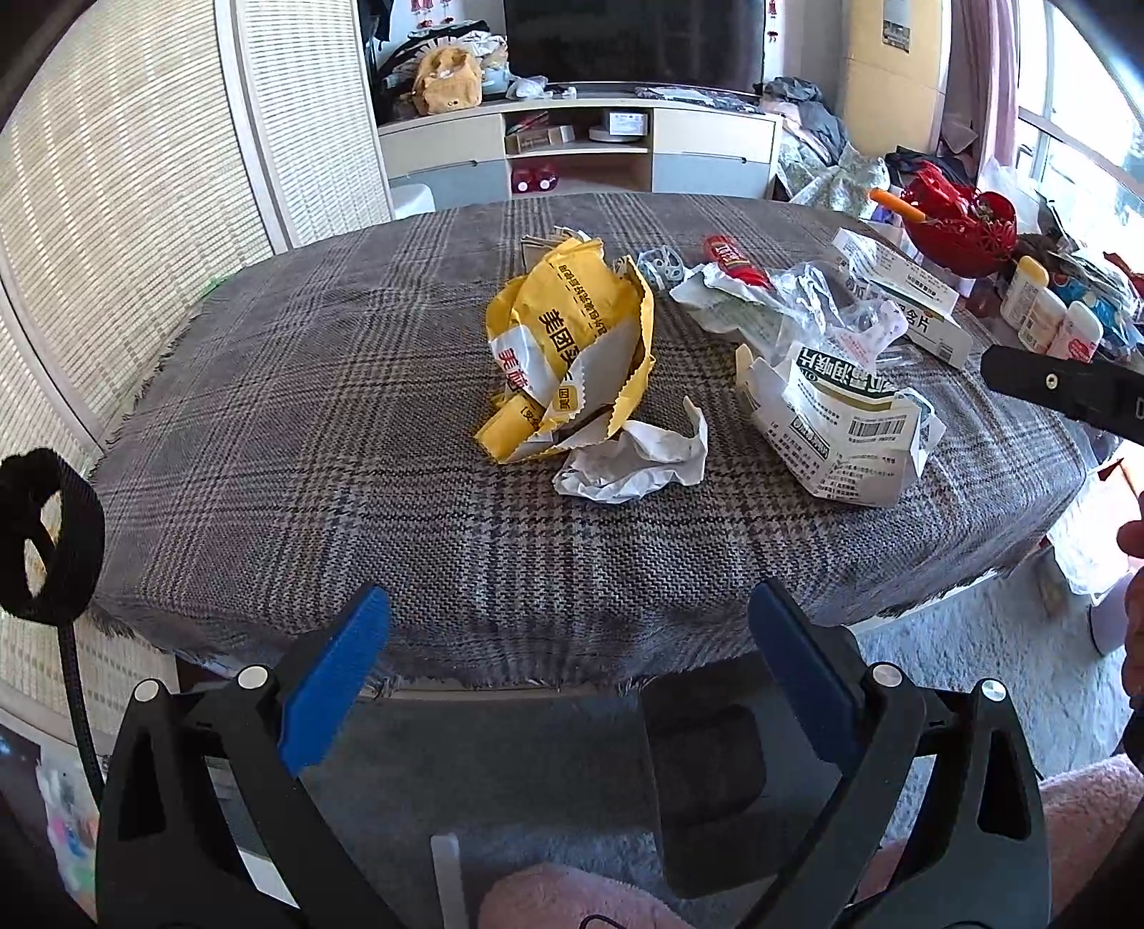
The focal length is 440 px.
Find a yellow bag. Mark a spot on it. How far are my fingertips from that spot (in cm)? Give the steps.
Where the fingertips would meet: at (572, 575), depth ~ 13.1 cm
Yellow bag: at (570, 327), depth ~ 19.0 cm
Forward = object depth - fingertip depth = 19.0 - 13.1 = 5.9 cm
Right of the fingertips ~ -0.1 cm
Down from the fingertips ~ -9.4 cm
Total distance = sqrt(forward**2 + right**2 + down**2) = sqrt(5.9**2 + (-0.1)**2 + (-9.4)**2) = 11.1 cm
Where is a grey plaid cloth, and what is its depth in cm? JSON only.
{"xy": [299, 456], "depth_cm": 23.4}
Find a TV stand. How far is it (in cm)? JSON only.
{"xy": [697, 149], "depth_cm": 120.2}
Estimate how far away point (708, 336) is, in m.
0.287
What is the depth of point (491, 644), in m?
0.199
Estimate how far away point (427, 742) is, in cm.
43.7
